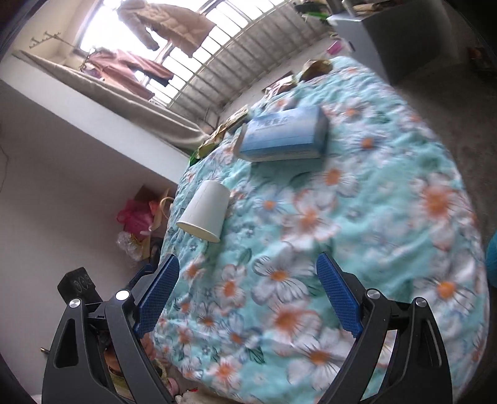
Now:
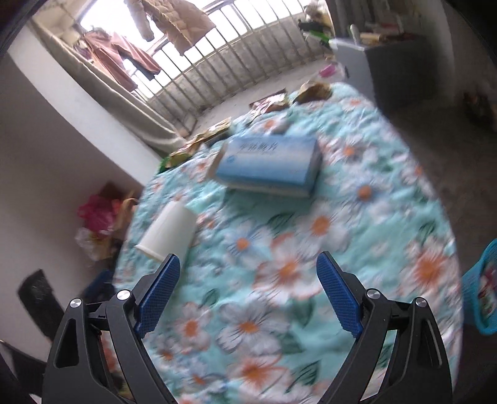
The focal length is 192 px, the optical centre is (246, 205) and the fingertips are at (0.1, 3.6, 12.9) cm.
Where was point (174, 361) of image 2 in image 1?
[214, 326]
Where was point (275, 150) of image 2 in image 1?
[286, 122]
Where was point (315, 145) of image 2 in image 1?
[319, 111]
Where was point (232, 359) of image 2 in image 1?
[266, 309]
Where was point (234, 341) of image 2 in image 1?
[267, 291]
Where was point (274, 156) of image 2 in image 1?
[286, 126]
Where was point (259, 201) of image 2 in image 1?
[279, 167]
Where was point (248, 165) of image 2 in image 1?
[265, 138]
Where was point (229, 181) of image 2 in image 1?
[252, 156]
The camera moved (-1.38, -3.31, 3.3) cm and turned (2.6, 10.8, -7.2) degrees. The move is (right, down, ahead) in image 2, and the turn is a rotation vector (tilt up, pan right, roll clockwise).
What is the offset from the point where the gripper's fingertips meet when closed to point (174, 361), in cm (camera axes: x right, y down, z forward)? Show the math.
Same point in image 1: (214, 326)
Lens distortion: too large to triangulate
Depth by eye ≈ 17.4 cm
Right of the camera ≈ -9.4 cm
Down from the camera ≈ 20.4 cm
Offset = (right, down, depth) - fingertips = (-9.4, 20.4, 17.4) - (0.1, 3.6, 12.9) = (-9.5, 16.8, 4.5) cm
Is that point where the fingertips would close? no
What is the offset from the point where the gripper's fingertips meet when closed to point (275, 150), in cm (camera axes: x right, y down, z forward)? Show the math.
Same point in image 1: (286, 122)
Lens distortion: too large to triangulate
Depth by eye ≈ 22.9 cm
Right of the camera ≈ 3.6 cm
Down from the camera ≈ -6.8 cm
Offset = (right, down, depth) - fingertips = (3.6, -6.8, 22.9) - (0.1, 3.6, 12.9) = (3.5, -10.4, 10.0) cm
Is that point where the fingertips would close? no
